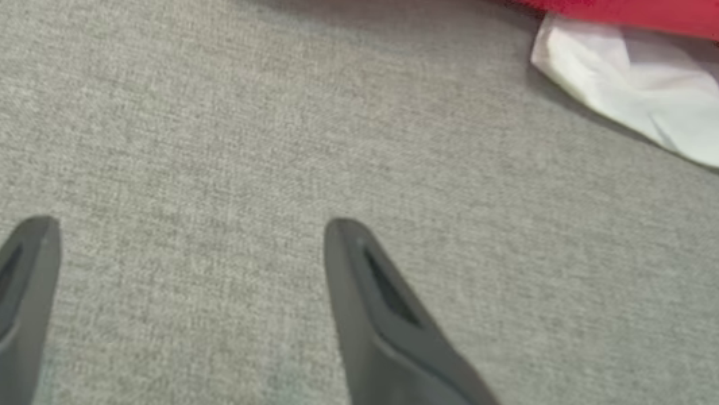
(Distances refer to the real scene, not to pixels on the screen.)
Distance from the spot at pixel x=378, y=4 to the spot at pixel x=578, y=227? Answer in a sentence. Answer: Measured point to point, the spot at pixel x=578, y=227 and the spot at pixel x=378, y=4 are 9.2 cm apart.
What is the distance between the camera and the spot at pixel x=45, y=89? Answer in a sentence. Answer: In camera coordinates, the spot at pixel x=45, y=89 has a depth of 14.5 cm.
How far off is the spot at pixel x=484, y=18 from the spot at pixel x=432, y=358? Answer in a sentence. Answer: The 3D distance between the spot at pixel x=432, y=358 and the spot at pixel x=484, y=18 comes to 18.4 cm.
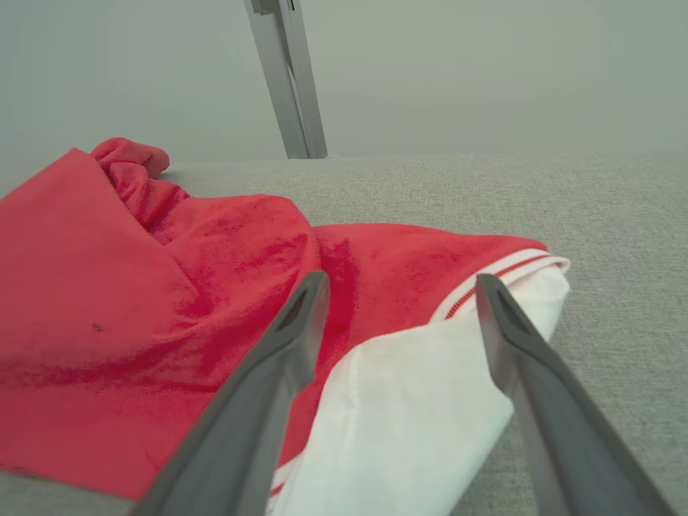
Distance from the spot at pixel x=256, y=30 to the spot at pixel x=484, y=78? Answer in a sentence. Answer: Measured point to point, the spot at pixel x=484, y=78 and the spot at pixel x=256, y=30 are 35.2 cm apart.
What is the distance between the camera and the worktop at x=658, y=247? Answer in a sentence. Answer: In camera coordinates, the worktop at x=658, y=247 has a depth of 20.0 cm.
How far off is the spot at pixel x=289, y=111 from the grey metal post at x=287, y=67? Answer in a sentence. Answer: The 3D distance between the grey metal post at x=287, y=67 and the spot at pixel x=289, y=111 comes to 6.9 cm.
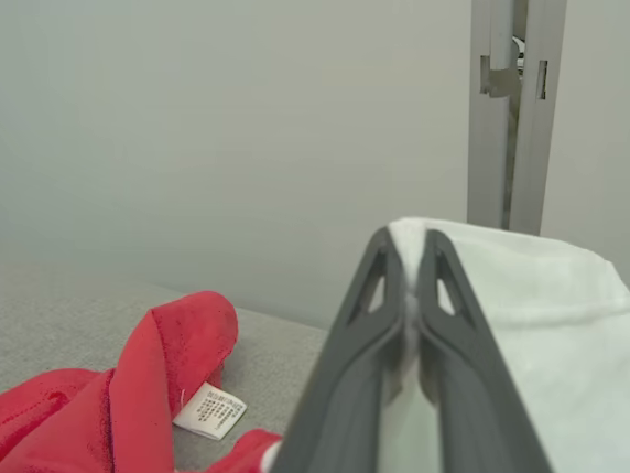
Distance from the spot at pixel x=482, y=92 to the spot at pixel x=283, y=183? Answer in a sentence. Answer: Measured point to point, the spot at pixel x=283, y=183 and the spot at pixel x=482, y=92 are 26.3 cm apart.
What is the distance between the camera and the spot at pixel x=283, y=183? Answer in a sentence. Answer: In camera coordinates, the spot at pixel x=283, y=183 has a depth of 65.1 cm.
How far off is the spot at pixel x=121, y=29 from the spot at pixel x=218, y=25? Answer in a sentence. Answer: The 3D distance between the spot at pixel x=218, y=25 and the spot at pixel x=121, y=29 comes to 14.4 cm.
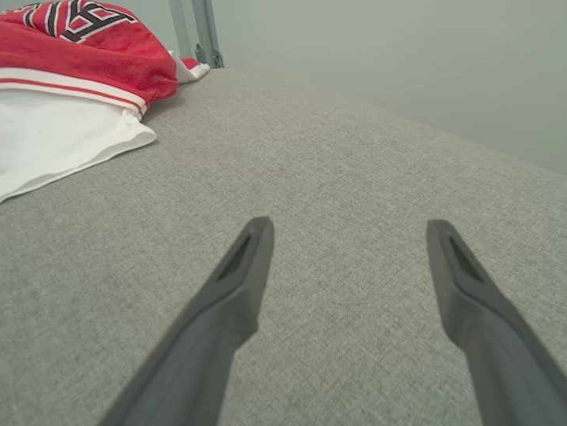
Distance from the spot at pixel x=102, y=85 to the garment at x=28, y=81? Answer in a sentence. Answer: Measured point to point, the garment at x=28, y=81 and the spot at pixel x=102, y=85 are 4.9 cm apart.
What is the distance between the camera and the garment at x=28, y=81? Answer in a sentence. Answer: In camera coordinates, the garment at x=28, y=81 has a depth of 30.9 cm.
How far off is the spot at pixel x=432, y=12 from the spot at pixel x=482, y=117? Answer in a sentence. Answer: The 3D distance between the spot at pixel x=482, y=117 and the spot at pixel x=432, y=12 comes to 17.4 cm.
